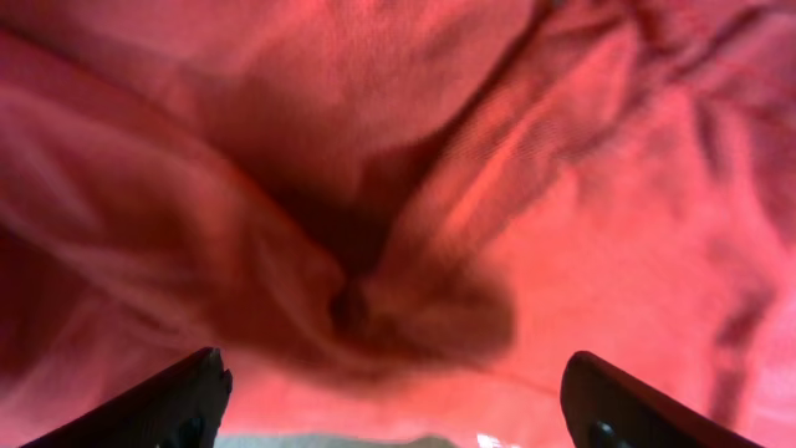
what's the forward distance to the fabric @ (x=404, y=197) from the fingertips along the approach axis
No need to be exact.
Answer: 0.03 m
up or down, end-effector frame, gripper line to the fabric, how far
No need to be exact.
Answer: Up by 0.03 m
